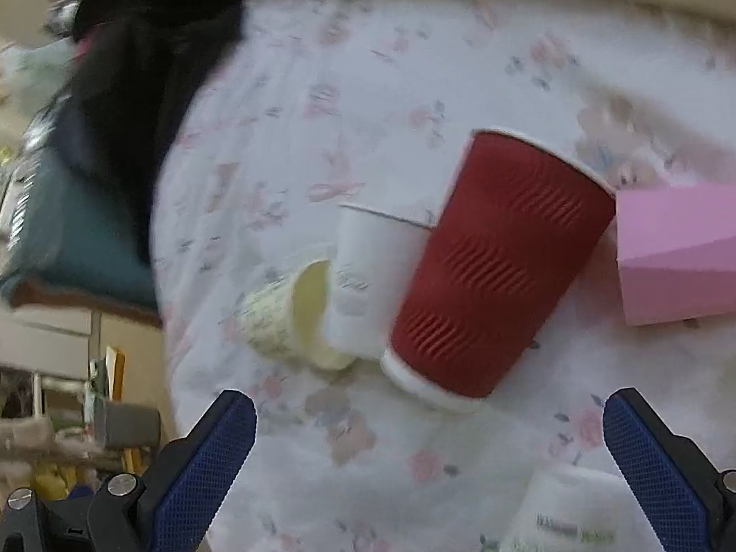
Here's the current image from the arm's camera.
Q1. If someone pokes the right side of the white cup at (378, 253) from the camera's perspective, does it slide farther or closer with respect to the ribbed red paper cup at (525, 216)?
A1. farther

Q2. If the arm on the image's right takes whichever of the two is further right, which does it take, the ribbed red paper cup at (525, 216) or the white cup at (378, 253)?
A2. the ribbed red paper cup

